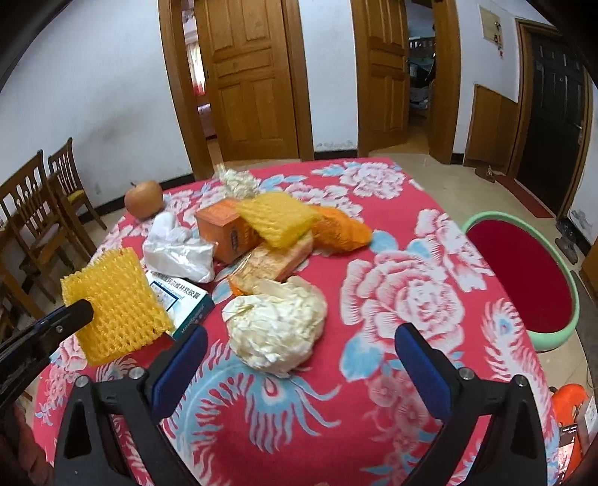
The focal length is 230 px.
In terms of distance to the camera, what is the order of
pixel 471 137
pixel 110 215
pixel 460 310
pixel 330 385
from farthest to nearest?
pixel 110 215
pixel 471 137
pixel 460 310
pixel 330 385

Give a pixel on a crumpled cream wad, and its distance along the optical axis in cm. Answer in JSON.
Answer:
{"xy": [279, 325], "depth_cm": 12.6}

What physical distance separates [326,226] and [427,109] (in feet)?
11.975

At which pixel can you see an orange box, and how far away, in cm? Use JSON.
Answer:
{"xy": [225, 231], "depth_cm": 19.4}

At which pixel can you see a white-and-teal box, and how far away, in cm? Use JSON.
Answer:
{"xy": [187, 303], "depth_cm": 16.9}

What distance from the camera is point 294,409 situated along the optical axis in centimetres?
12.5

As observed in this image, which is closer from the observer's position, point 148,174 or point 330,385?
point 330,385

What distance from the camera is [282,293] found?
0.478 ft

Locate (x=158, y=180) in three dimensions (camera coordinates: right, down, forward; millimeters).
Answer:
(-1215, -687, 1624)

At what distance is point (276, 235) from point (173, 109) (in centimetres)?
176.9

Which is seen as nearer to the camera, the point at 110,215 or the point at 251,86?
the point at 251,86

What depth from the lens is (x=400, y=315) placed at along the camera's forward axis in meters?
0.167

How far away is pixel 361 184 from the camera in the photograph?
1.065 ft

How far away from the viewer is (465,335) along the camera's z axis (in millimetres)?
142

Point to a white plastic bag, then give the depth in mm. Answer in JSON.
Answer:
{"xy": [179, 251], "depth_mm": 186}

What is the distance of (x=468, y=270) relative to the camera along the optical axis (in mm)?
188

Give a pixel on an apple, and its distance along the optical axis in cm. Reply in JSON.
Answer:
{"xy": [144, 199], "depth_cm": 29.9}

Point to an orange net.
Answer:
(340, 228)

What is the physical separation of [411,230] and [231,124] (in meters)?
2.062

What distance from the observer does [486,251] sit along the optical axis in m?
0.314

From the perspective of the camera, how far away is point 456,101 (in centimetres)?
126.7

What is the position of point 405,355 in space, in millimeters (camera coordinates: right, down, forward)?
(51, 46, 95)

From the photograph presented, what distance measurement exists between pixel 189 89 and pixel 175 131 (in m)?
0.356
